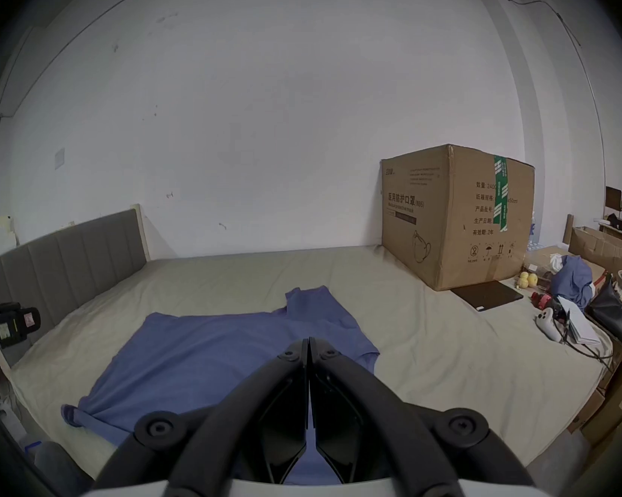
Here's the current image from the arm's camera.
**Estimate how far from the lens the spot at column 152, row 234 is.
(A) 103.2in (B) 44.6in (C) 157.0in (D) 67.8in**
B

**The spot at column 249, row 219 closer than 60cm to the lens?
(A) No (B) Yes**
A

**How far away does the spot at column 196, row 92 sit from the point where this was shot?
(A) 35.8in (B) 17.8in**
A

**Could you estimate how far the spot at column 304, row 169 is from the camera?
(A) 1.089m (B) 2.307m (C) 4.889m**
A

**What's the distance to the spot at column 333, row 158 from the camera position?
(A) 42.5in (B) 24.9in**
A

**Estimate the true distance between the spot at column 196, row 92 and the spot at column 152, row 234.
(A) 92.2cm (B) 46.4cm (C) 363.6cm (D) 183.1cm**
A

